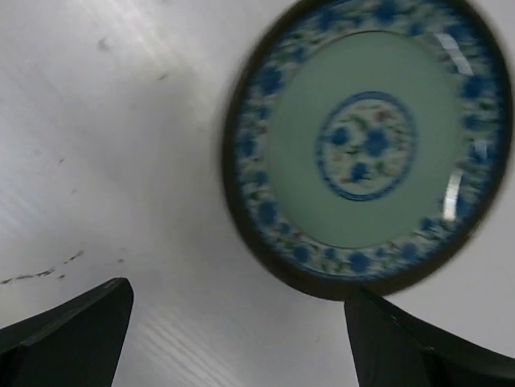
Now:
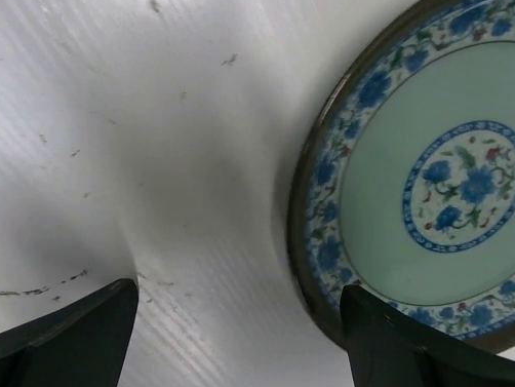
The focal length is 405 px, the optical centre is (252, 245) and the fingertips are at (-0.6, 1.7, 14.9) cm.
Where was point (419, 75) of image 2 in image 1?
[306, 65]
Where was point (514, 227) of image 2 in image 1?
[417, 173]
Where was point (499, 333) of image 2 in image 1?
[428, 263]
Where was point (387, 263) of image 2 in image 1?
[318, 215]
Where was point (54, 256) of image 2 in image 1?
[56, 242]
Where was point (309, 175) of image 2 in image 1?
[234, 150]
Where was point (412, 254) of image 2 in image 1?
[337, 205]
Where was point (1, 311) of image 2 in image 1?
[20, 293]
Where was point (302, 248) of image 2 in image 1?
[240, 208]
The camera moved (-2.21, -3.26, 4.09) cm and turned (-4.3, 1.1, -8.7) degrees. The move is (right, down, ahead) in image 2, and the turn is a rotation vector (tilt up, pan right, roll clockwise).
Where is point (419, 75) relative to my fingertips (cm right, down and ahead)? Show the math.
Same point in image 1: (306, 65)
Lens distortion: small
Without the rotation = (306, 65) rotated by (4.3, -1.1, 8.7) degrees = (330, 38)
Disparity in x = 330 - 419 = -89 px
Pixels from centre = 330 - 252 = 78 px
Depth = (focal length * move right - pixels from centre * move ahead) / disparity = (405 * (-2.21) - 78 * 4.09) / (-89) = (-895.05 - 319.02) / (-89) = -1214.07 / (-89) = 13.6 cm
Right of the camera = (x - centre x) * depth / focal length = (419 - 252) * 13.6 / 405 = 5.6 cm
Down from the camera = (y - centre y) * depth / focal length = (75 - 245) * 13.6 / 405 = -5.7 cm
From the fingertips = (right, down, depth) - fingertips = (5.6, -5.7, 13.6) - (-0.6, 1.7, 14.9) = (6.2, -7.4, -1.3) cm
Would closing now pinch that exact spot? no
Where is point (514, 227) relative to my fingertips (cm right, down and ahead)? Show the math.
Same point in image 1: (417, 173)
Lens distortion: small
Without the rotation = (417, 173) rotated by (4.3, -1.1, 8.7) degrees = (422, 168)
Disparity in x = 422 - 514 = -92 px
Pixels from centre = 422 - 252 = 170 px
Depth = (focal length * move right - pixels from centre * move ahead) / disparity = (405 * (-2.21) - 170 * 4.09) / (-92) = (-895.05 - 695.3) / (-92) = -1590.35 / (-92) = 17.3 cm
Right of the camera ~ 11.4 cm
Down from the camera ~ -0.8 cm
From the fingertips = (right, down, depth) - fingertips = (11.4, -0.8, 17.3) - (-0.6, 1.7, 14.9) = (12.0, -2.5, 2.4) cm
Would closing now pinch that exact spot? no
